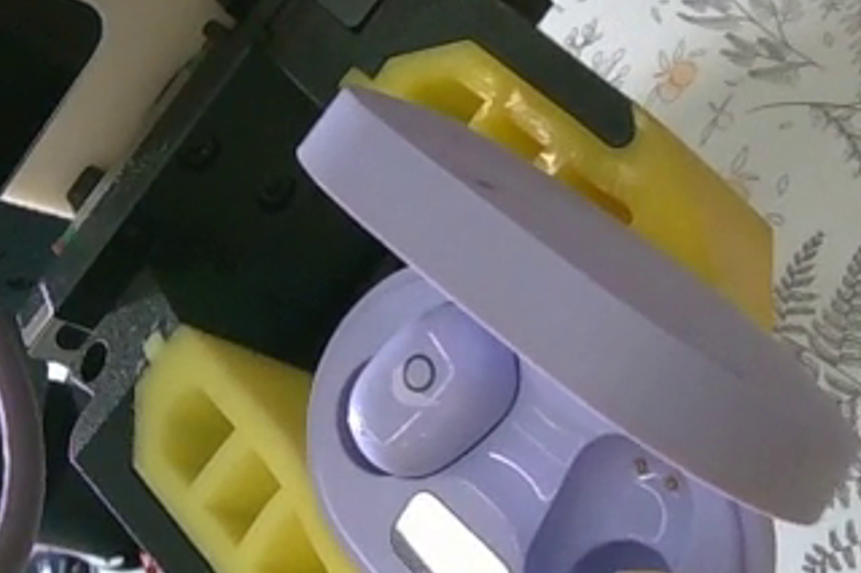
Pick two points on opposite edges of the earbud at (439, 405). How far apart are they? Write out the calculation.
Physical span ≈ 1.5 cm
Edges: (383, 349), (476, 442)
Span in the image = sqrt((476 - 383)^2 + (442 - 349)^2) = 132 px
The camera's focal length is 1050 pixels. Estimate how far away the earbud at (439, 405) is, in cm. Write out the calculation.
Depth = focal length * physical span / span in the image = 1050 * 1.5 / 132 = 11.9 cm
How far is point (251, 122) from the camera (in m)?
0.153
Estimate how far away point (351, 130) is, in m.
0.092
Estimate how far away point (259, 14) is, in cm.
14.9
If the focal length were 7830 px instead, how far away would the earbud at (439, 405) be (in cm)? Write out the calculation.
Depth = focal length * physical span / span in the image = 7830 * 1.5 / 132 = 89.0 cm
